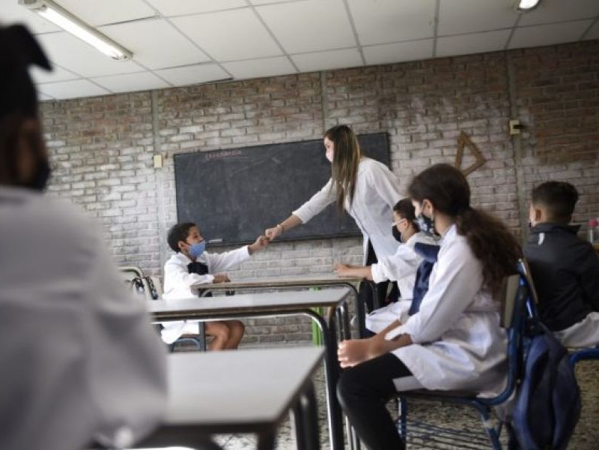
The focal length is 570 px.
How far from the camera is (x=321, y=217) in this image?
549 cm

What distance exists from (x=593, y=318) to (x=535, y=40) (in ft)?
12.3

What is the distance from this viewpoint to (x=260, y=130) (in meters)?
5.63

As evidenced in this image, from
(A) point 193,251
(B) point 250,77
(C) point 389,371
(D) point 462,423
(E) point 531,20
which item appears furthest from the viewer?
(B) point 250,77

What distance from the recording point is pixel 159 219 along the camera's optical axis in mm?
5816

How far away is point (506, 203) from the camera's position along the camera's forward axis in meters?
5.34

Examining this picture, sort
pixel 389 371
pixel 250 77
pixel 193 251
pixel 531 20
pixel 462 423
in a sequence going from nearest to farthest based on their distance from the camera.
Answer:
pixel 389 371 < pixel 462 423 < pixel 193 251 < pixel 531 20 < pixel 250 77

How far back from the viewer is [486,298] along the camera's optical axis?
1.84m

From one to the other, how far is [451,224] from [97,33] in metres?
3.36

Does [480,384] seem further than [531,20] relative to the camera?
No

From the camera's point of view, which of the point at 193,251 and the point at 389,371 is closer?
the point at 389,371

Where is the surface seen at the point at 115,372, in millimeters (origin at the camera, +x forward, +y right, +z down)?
(609, -199, 159)

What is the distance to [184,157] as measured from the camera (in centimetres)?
573

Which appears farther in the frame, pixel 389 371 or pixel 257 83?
pixel 257 83

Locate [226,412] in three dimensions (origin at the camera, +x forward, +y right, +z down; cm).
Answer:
(74, -10, 24)

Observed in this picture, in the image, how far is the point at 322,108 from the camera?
5557mm

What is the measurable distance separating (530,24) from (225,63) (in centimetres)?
264

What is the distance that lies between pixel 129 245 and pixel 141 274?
1.41 meters

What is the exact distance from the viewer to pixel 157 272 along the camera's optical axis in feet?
19.1

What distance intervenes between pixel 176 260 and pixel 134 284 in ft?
2.98

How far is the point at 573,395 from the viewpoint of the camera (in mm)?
1564

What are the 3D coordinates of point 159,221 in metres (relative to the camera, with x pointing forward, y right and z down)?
(5.81, -1.44, -0.03)

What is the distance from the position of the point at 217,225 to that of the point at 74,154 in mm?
1789
